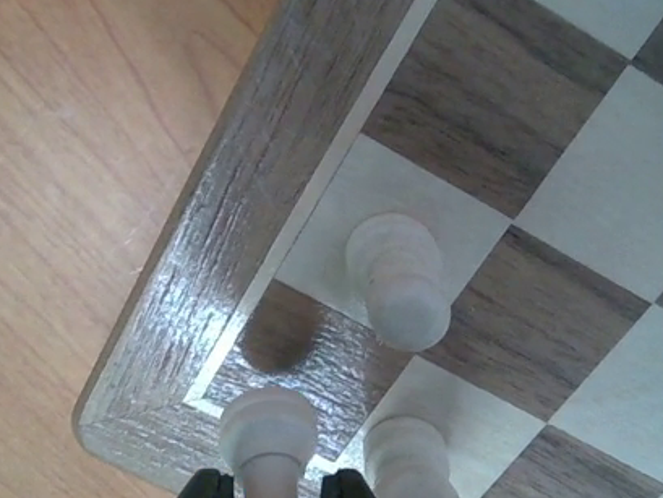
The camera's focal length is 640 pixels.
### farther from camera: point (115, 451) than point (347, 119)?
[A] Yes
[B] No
A

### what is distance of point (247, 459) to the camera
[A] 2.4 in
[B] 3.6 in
B

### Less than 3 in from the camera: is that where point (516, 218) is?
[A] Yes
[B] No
B

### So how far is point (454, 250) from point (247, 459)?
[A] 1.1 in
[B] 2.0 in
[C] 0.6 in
B

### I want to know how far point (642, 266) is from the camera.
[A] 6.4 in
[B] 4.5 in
B

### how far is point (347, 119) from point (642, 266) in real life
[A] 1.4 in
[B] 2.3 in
B

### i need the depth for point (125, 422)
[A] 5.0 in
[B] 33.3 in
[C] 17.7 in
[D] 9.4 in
A

